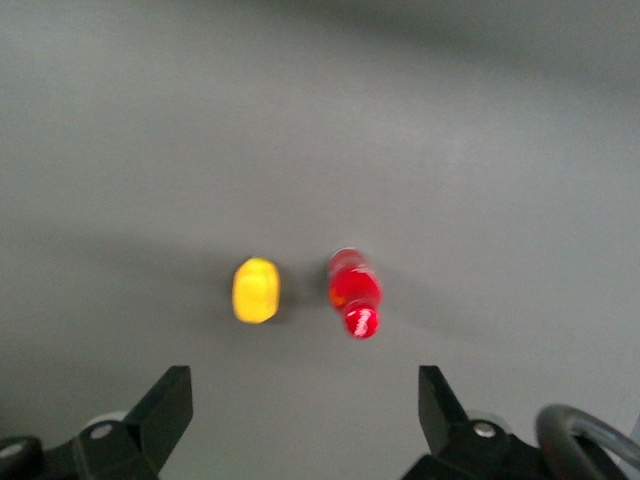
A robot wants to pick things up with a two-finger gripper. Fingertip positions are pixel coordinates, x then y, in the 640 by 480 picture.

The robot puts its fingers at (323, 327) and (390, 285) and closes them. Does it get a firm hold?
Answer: Yes

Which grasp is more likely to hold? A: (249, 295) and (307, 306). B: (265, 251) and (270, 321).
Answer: B

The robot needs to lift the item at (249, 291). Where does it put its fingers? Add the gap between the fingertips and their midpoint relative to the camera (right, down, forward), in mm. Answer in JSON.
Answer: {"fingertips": [[228, 285], [287, 289]], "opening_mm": 72, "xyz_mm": [-81, 58, 473]}

